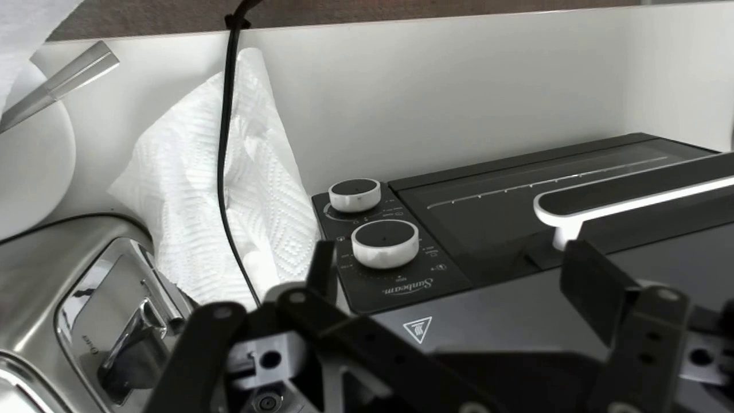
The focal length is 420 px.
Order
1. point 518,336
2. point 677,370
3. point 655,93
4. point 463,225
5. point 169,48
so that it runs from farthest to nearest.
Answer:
point 655,93 > point 169,48 > point 463,225 > point 518,336 > point 677,370

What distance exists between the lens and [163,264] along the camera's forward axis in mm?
354

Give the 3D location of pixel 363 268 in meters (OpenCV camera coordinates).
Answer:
(-0.005, 0.038, 0.263)

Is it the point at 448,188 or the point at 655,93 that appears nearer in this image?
the point at 448,188

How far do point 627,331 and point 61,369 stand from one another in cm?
26.9

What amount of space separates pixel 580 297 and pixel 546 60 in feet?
1.18

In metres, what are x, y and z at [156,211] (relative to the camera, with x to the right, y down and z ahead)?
(-0.178, 0.002, 0.350)

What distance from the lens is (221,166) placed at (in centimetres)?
37.6

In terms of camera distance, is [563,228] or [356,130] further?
[356,130]

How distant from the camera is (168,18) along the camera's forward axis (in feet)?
3.31

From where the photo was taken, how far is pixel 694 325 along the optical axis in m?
0.11

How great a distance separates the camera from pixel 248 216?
0.38 metres

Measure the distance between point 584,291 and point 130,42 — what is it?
0.38 meters

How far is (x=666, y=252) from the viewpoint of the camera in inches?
9.79

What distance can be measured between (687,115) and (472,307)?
1.456 ft

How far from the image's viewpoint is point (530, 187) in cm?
36.6

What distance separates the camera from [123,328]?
297 millimetres
